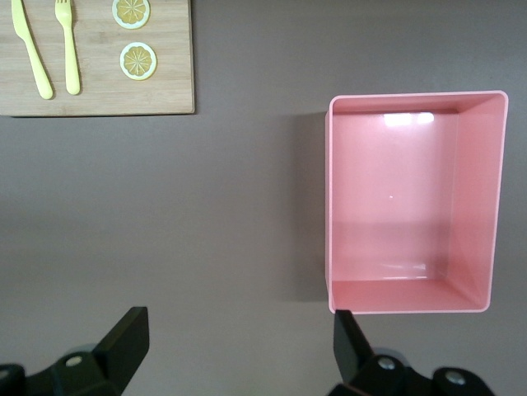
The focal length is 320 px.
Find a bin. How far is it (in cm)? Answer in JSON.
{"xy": [329, 207], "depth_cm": 45.7}
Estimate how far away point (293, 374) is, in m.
0.61
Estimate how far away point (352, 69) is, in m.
0.52
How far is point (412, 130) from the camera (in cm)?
52.8
